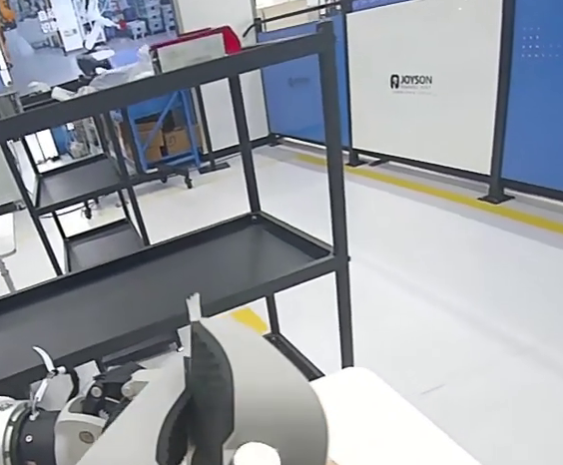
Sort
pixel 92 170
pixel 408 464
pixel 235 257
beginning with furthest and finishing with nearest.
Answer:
pixel 92 170, pixel 235 257, pixel 408 464

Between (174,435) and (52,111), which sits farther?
(52,111)

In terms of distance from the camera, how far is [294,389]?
0.10m

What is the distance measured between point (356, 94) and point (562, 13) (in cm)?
129.1

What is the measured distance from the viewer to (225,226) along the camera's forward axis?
1050 mm

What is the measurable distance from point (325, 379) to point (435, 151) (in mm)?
2472

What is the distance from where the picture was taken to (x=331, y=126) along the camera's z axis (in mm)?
786

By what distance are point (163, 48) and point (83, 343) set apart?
1.480 feet

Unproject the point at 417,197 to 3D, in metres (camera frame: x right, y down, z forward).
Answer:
(0.744, -0.168, 2.913)

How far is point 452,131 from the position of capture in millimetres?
2839

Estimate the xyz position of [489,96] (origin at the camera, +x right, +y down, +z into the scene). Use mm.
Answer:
(987, -632, 2612)

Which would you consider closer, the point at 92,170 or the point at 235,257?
the point at 235,257

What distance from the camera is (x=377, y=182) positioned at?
321.7 cm

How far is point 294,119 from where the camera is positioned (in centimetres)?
379.3

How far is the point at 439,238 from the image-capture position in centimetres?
239.9

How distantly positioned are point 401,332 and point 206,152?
2.18 metres

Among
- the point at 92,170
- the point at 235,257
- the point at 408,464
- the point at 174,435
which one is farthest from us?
the point at 92,170

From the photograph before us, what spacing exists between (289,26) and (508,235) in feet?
6.68

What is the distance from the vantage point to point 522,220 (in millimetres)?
2494

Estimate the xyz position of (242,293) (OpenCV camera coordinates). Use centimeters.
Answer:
(-6.8, 10.5, 78.3)

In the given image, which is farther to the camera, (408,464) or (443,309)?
(443,309)

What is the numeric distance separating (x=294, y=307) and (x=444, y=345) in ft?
1.91

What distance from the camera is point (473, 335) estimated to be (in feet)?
5.60
